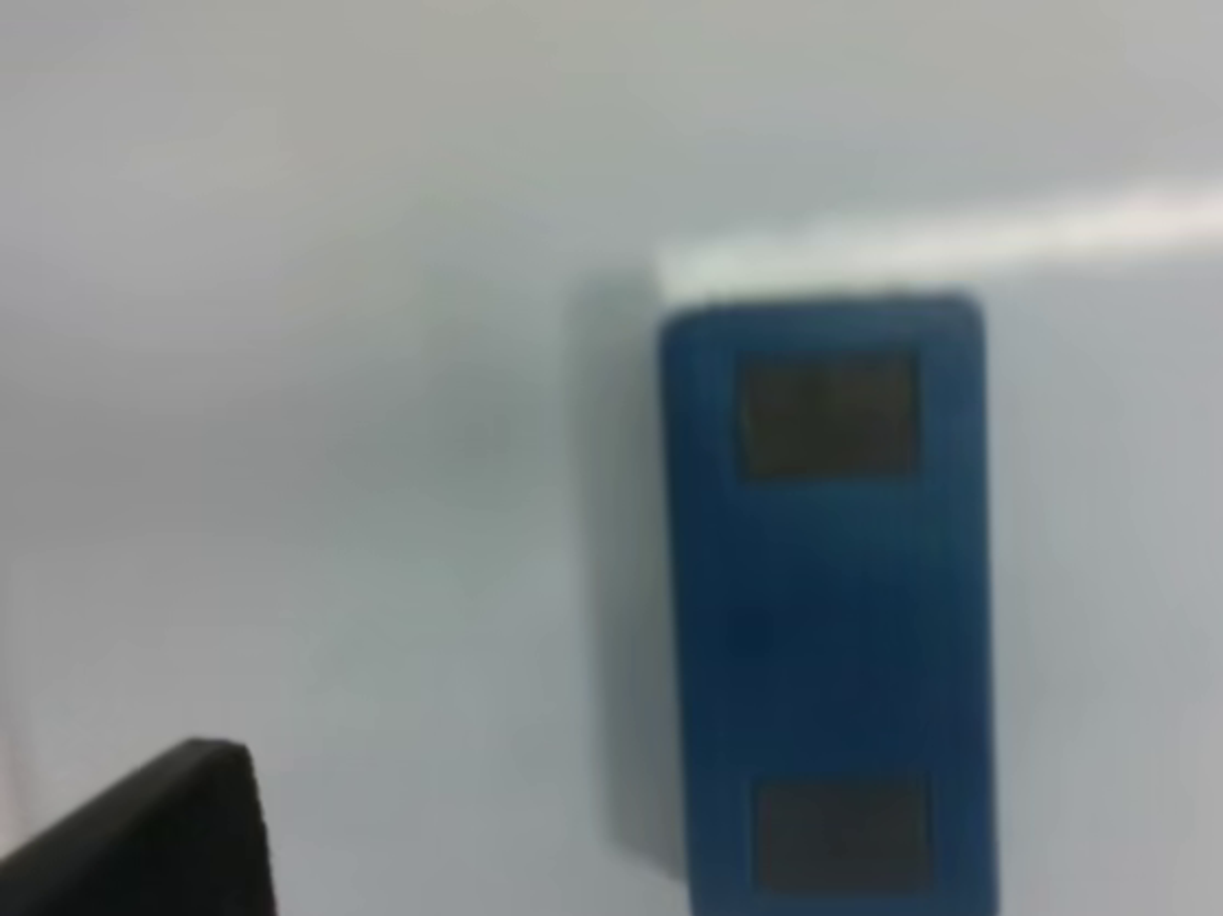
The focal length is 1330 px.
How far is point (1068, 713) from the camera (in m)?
0.224
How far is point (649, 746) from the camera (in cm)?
22.9
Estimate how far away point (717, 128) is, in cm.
20.7
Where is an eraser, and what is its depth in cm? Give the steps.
Position in the image: (829, 612)
Edges: (675, 621), (990, 612)
Size in pixels = sqrt((990 - 675)**2 + (621 - 612)**2) = 315 px
Actual size ~ 4.9 cm
Depth = focal length * actual size / size in pixels = 1330 * 4.9 / 315 = 20.7 cm
